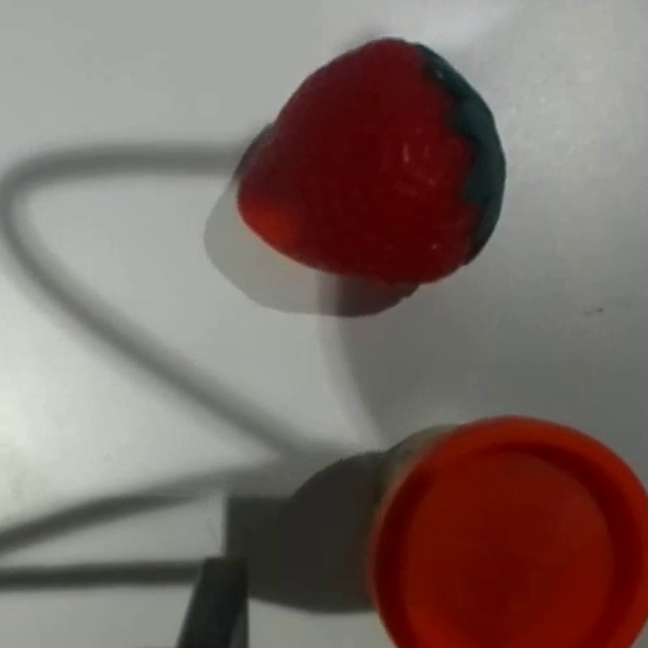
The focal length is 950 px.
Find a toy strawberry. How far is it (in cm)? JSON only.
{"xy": [377, 165], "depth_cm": 16.2}
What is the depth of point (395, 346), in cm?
21.0
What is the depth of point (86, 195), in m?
0.200
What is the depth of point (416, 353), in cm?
21.1
